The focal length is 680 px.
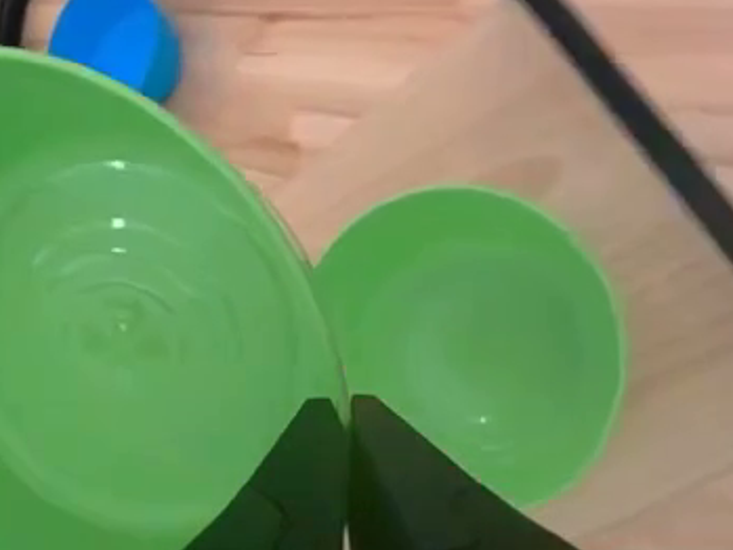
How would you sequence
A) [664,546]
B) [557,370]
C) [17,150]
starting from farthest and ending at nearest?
[664,546], [557,370], [17,150]

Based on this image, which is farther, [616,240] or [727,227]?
[616,240]

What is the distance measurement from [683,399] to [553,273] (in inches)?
2.50

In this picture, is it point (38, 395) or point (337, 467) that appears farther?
point (38, 395)

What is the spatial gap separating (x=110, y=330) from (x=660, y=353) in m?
0.199

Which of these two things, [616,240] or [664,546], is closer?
[616,240]

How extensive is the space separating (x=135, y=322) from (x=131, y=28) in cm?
48.1

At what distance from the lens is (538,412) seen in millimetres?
260

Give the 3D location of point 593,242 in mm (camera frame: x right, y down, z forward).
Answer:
(84, -12, 272)

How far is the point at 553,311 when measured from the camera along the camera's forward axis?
0.858 ft

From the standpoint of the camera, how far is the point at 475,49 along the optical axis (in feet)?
0.983

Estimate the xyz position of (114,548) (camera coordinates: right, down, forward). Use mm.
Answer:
(-56, 62, 144)

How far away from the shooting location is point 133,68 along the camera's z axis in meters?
0.554

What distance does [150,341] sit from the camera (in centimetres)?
14.5

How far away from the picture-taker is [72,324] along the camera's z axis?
0.480 ft

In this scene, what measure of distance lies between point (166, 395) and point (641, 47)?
369 mm

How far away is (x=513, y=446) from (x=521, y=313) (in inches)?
1.95

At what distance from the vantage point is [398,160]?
0.310 m

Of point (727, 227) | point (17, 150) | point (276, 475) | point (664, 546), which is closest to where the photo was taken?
point (276, 475)

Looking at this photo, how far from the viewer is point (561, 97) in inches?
11.12

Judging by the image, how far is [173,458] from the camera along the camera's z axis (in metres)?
0.148

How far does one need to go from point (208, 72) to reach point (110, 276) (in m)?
0.427

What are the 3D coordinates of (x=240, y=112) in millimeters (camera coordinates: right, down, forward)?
(-97, -123, 518)
